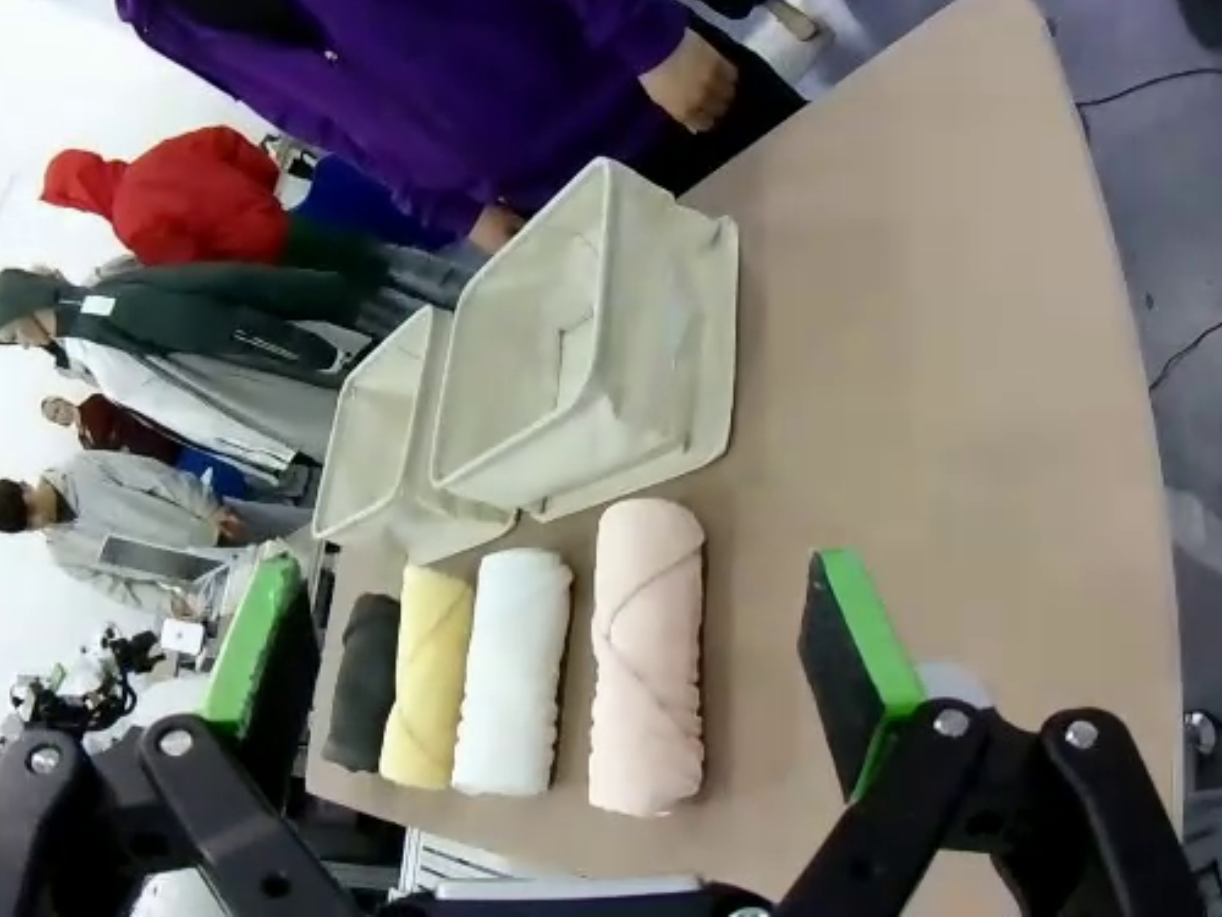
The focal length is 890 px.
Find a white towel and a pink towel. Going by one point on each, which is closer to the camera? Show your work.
White towel: at (504, 756), depth ≈ 66.5 cm
Pink towel: at (646, 759), depth ≈ 52.6 cm
Comparison: 52.6 < 66.5
Closer to the camera: pink towel
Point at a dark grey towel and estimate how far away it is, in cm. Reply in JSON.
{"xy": [367, 671], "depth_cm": 96.2}
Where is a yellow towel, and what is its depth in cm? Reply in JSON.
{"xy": [438, 600], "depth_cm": 85.6}
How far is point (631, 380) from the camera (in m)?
0.62
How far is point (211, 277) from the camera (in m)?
2.10
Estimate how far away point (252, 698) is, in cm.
10.4
